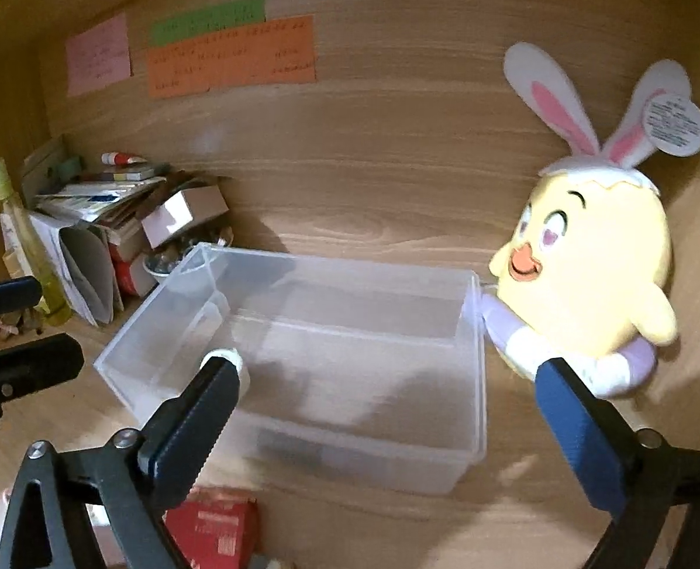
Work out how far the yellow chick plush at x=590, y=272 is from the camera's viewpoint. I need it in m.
~0.189 m

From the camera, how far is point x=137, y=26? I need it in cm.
~28.2 cm

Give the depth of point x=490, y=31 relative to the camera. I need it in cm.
~22.8 cm

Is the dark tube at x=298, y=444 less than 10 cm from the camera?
no

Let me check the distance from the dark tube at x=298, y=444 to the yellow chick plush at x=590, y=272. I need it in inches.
~8.0 in

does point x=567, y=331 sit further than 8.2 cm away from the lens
yes

